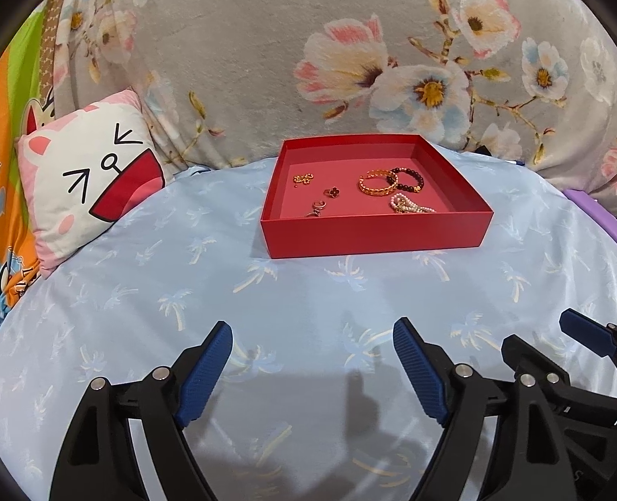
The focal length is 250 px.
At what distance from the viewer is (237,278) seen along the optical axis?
0.758 ft

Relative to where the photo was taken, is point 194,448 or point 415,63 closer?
point 194,448

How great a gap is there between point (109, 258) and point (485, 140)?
2.501 feet

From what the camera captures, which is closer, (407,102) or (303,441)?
(303,441)

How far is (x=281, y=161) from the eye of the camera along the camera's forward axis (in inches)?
13.64

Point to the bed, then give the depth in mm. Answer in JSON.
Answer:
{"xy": [310, 299], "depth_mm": 202}

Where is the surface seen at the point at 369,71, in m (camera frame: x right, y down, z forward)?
(0.113, -0.333, 0.360)

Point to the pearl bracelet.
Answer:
[409,204]

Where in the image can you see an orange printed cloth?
(5, 202)

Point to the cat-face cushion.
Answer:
[86, 191]

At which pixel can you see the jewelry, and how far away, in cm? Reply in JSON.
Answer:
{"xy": [377, 183], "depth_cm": 34.8}

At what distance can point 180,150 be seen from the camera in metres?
0.502

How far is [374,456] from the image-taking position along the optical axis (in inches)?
3.82

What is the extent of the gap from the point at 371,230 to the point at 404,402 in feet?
0.498

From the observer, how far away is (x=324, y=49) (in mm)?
337

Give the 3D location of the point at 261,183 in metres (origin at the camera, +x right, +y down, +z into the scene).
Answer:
(-0.079, -0.115, 0.405)

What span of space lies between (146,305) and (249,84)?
42.7cm

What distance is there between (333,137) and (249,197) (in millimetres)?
175

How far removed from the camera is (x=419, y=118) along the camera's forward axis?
1.360ft

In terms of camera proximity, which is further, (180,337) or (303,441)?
(180,337)

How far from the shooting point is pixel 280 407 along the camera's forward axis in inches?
5.06

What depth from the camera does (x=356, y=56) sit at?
0.340 meters

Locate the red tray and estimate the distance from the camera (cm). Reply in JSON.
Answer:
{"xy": [375, 235], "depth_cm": 22.9}
